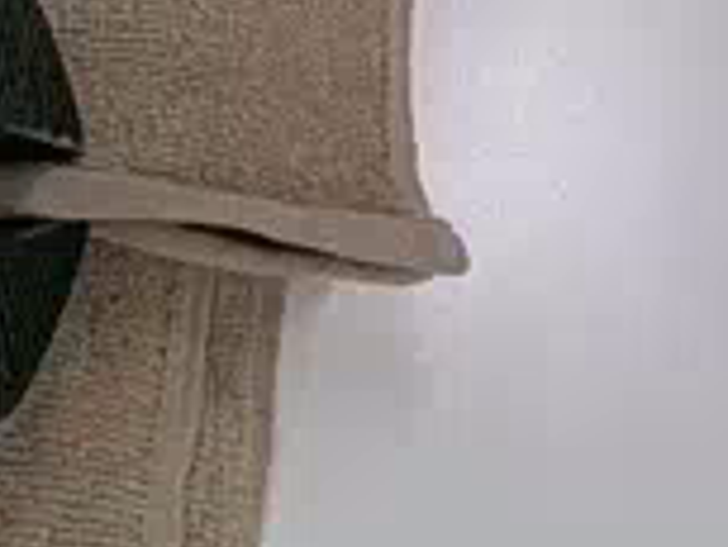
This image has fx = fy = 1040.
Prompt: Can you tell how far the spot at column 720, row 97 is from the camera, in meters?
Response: about 0.344 m

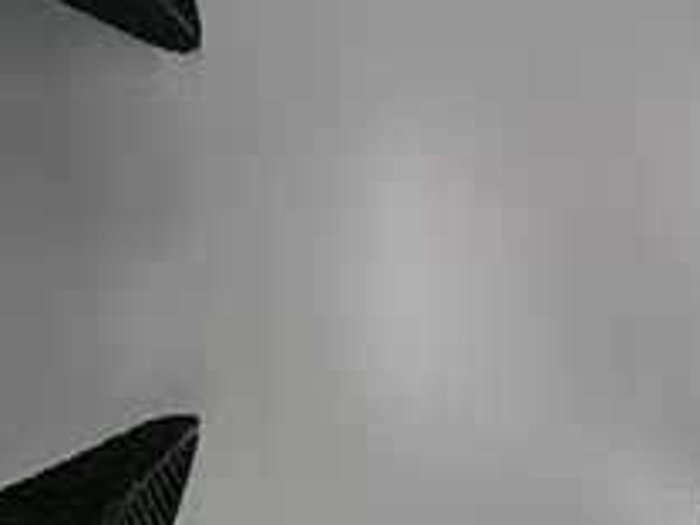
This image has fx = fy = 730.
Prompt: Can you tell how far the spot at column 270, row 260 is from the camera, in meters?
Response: about 0.242 m

